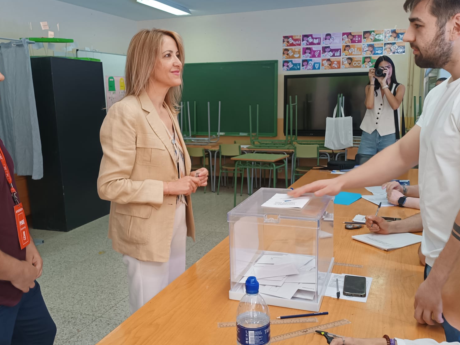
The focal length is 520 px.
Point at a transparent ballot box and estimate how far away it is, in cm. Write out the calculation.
Pixel: (282, 247)
Edges: (265, 188), (299, 308)
Size in the image = √((299 − 265)² + (308 − 188)²) = 125 px
Real size ≈ 34.4 cm
Depth = focal length × real size ÷ size in the image = 520 × 34.4 ÷ 125 = 143.1 cm
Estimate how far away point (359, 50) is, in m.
5.583
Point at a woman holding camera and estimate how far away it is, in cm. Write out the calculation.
Pixel: (381, 108)
Edges: (376, 153), (387, 56)
Size in the image = √((387 − 376)² + (153 − 56)²) = 98 px
Real size ≈ 73.0 cm
Depth = focal length × real size ÷ size in the image = 520 × 73.0 ÷ 98 = 387.3 cm
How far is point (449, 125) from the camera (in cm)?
127.3
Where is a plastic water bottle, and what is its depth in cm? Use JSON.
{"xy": [252, 333], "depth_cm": 105.7}
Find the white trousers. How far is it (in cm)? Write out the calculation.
Pixel: (158, 271)
Edges: (129, 312), (185, 205)
Size in the image = √((185 − 129)² + (312 − 205)²) = 121 px
Real size ≈ 41.3 cm
Depth = focal length × real size ÷ size in the image = 520 × 41.3 ÷ 121 = 177.5 cm
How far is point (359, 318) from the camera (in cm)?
128.7
